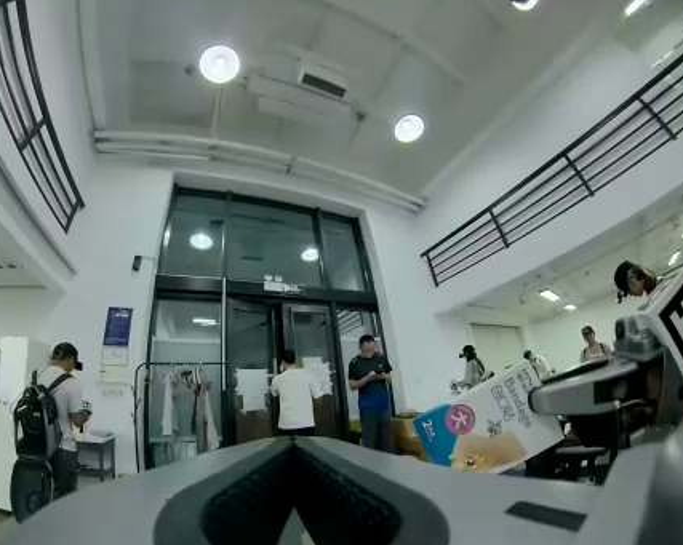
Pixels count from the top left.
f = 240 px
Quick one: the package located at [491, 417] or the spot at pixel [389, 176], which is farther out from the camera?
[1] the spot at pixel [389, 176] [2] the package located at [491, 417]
[1]
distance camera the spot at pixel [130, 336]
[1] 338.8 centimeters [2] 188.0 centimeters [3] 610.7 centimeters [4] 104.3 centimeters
[2]
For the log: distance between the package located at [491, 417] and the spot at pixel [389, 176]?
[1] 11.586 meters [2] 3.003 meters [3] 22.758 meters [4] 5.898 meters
[4]
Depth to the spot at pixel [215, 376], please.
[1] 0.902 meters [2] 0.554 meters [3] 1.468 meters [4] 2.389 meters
[4]
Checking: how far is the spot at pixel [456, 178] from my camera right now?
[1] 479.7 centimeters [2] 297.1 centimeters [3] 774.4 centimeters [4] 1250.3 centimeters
[1]
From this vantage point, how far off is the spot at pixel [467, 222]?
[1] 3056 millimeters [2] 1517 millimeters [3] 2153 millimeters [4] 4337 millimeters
[4]
